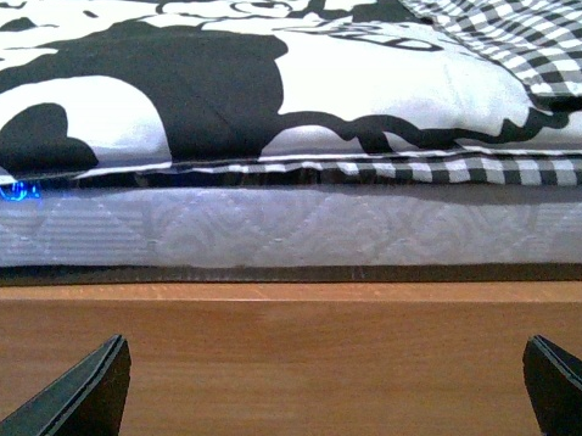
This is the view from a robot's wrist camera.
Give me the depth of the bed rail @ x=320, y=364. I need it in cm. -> It's about 29.4 centimetres away.
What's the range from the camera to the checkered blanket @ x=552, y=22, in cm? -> Its depth is about 34.0 centimetres.
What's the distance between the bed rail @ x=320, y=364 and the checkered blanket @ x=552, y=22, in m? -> roughly 0.279 metres
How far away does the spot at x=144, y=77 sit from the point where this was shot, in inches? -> That's 10.8 inches.
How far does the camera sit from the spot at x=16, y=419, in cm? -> Roughly 7.0 centimetres from the viewpoint.
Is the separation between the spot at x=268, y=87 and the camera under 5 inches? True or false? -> False
